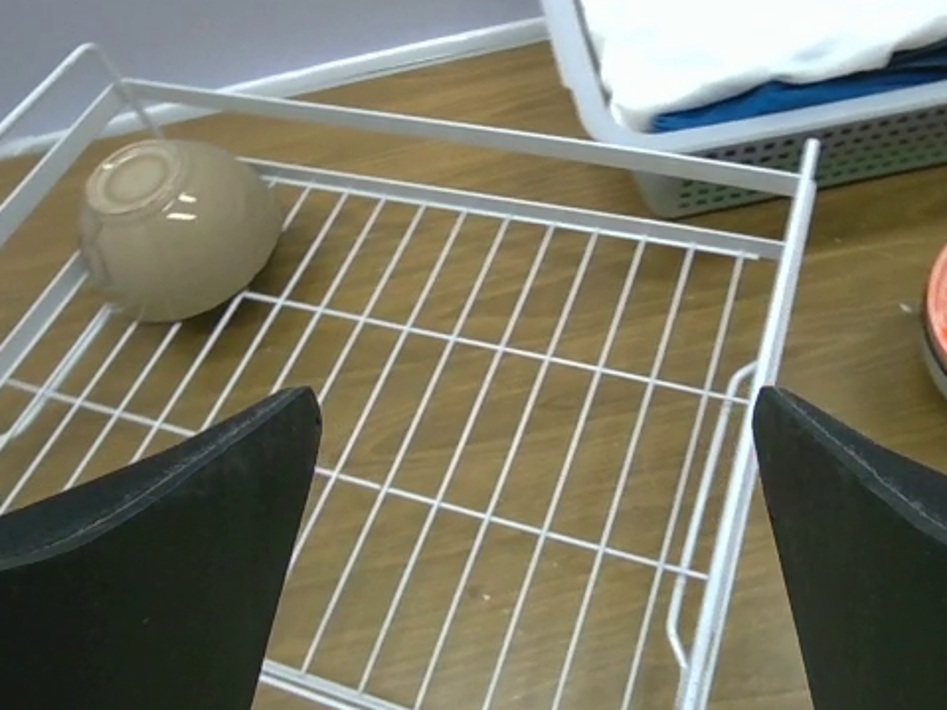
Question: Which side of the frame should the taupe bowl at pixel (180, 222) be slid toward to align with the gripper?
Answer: right

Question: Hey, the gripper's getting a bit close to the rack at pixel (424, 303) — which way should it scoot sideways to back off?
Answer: right

